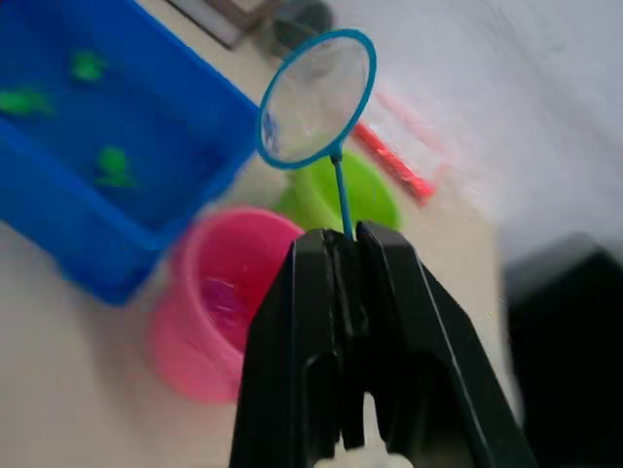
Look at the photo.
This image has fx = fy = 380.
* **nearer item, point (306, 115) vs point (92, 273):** point (306, 115)
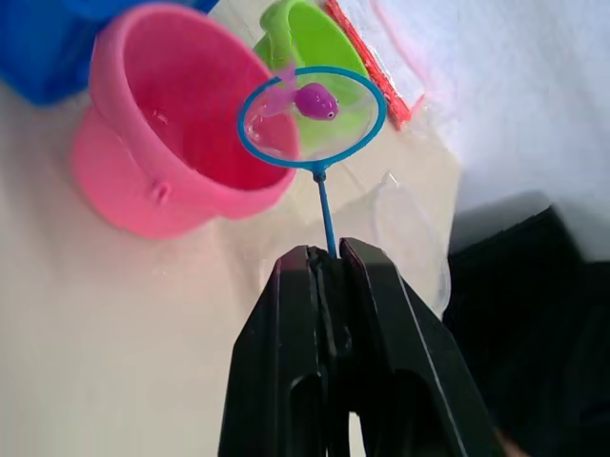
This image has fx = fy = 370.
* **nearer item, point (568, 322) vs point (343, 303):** point (343, 303)
